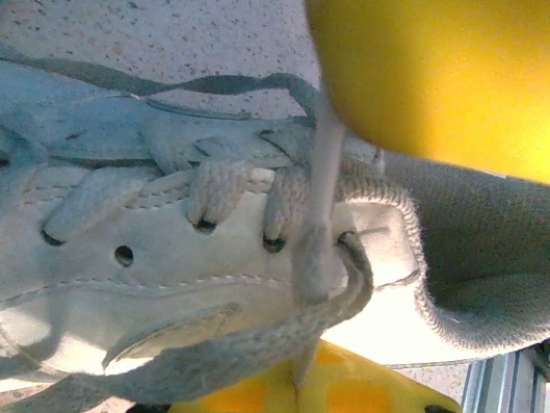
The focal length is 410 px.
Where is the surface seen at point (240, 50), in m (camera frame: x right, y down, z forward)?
(-0.018, -0.085, 0.221)

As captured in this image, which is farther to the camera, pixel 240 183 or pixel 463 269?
pixel 463 269

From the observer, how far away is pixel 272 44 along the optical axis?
0.237m

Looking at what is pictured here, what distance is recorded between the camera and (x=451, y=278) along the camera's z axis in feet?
0.450

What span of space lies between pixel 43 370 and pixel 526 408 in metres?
0.338

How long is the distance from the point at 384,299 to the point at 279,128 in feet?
0.122

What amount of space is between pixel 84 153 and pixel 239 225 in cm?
3.0

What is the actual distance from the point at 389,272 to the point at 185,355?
0.038 meters

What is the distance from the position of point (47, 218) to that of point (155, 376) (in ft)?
0.105

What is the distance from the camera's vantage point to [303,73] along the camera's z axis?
0.806 ft

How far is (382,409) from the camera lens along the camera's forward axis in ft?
0.221

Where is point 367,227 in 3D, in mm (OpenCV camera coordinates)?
(16, 4, 70)

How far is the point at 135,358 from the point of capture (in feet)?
0.259

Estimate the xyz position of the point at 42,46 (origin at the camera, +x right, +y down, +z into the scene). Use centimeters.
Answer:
(-9.0, -6.2, 16.0)

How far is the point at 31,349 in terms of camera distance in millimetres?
76

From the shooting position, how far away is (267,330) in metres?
0.062

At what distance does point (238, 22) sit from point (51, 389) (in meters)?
0.203

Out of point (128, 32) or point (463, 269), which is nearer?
point (463, 269)

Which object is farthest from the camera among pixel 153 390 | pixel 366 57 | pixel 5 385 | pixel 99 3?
pixel 99 3

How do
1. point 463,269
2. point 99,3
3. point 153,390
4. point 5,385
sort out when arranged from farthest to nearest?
point 99,3 > point 463,269 > point 5,385 > point 153,390

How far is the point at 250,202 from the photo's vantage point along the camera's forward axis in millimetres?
69

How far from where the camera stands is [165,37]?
0.195 meters

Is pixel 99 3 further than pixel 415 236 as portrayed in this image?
Yes
